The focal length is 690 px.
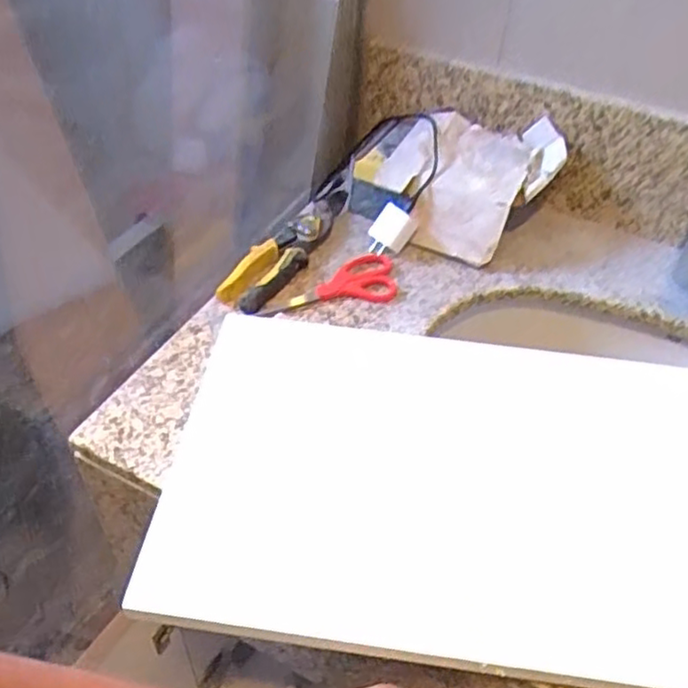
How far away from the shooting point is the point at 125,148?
3.496 ft

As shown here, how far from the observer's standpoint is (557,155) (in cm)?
82.5

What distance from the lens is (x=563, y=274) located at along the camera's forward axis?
81.2 centimetres

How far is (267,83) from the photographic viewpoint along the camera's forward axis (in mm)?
900

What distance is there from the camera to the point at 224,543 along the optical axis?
2.161ft

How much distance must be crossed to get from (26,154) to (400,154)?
657mm

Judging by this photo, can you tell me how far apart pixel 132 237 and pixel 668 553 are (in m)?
1.026

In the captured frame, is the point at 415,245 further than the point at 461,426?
Yes

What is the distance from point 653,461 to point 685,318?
0.700 feet

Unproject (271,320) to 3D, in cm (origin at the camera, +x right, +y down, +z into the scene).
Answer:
(-7.4, -2.3, 69.5)

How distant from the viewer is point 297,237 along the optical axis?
31.95 inches

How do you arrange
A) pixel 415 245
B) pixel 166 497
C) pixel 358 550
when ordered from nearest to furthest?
pixel 166 497, pixel 358 550, pixel 415 245

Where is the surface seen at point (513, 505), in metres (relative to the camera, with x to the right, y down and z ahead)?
(0.162, 0.155, 0.653)

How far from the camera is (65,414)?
0.644m

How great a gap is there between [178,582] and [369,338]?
30.0 cm

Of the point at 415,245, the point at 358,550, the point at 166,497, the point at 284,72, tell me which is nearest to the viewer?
the point at 166,497

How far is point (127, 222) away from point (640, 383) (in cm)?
93.2

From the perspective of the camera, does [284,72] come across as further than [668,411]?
Yes

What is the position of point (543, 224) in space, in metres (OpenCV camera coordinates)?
(0.252, -0.151, 0.885)

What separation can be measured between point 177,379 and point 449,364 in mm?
266

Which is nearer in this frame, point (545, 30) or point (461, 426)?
point (461, 426)

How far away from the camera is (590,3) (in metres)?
0.818

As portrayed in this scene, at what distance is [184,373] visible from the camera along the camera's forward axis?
677mm
